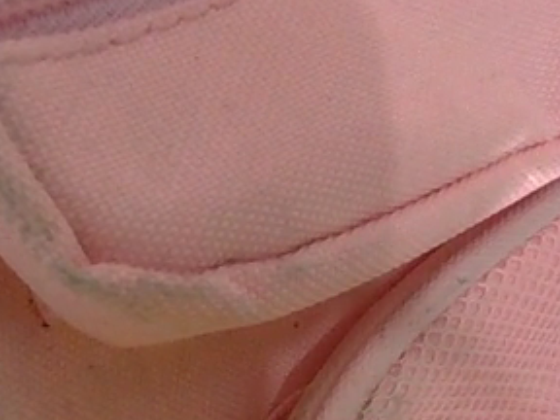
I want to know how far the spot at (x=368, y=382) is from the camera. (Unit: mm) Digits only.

89

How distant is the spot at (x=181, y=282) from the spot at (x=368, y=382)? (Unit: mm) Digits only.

26

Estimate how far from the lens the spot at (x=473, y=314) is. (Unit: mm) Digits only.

95

